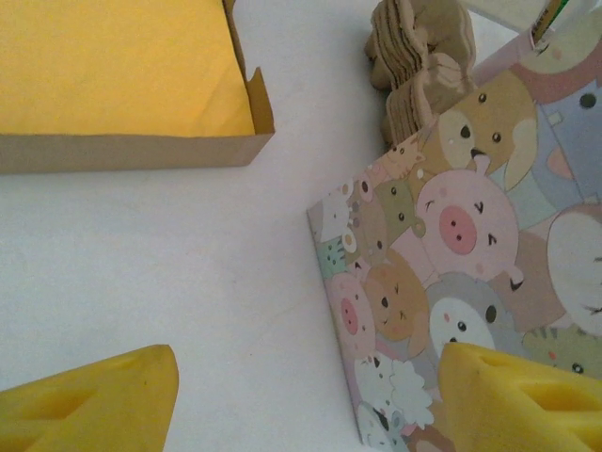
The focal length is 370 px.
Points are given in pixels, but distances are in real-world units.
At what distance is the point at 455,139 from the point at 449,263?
0.222 ft

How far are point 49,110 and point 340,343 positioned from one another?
27.9 cm

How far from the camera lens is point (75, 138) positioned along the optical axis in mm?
215

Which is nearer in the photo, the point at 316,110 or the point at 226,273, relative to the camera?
the point at 226,273

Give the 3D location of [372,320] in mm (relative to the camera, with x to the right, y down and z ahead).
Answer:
(52, 70, 274)

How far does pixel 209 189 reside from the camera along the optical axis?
30.5 centimetres

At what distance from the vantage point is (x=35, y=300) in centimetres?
22.9

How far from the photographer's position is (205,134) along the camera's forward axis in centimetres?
29.3

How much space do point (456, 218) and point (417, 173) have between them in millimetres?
38

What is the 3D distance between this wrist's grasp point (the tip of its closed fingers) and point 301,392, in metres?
0.23

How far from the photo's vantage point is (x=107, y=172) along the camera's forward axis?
27.0 cm

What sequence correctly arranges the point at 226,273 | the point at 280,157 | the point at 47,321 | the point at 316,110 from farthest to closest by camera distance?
the point at 316,110 > the point at 280,157 > the point at 226,273 > the point at 47,321

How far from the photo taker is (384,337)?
0.26 m

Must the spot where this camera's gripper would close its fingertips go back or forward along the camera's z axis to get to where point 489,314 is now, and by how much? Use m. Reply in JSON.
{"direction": "forward", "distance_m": 0.096}

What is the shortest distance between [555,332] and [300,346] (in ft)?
0.63

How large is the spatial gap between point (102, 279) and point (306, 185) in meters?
0.19

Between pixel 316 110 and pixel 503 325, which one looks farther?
pixel 316 110

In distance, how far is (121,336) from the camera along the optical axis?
0.809 feet

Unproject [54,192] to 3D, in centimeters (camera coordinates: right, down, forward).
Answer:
(-16.9, -2.2, 25.0)

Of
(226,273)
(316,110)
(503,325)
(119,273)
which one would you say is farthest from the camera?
(316,110)

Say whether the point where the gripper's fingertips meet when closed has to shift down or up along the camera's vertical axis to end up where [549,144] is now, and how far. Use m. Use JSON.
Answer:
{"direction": "up", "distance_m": 0.070}

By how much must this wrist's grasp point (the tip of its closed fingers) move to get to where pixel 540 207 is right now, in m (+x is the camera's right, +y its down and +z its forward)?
(0.105, -0.043, 0.070)

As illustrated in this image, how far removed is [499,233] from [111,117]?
26.2 cm

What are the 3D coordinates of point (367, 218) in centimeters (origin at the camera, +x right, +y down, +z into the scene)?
(4.7, -0.5, 26.7)

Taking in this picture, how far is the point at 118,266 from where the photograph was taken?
0.843 feet

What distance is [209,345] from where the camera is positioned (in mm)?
272

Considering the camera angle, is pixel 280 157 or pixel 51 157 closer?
pixel 51 157
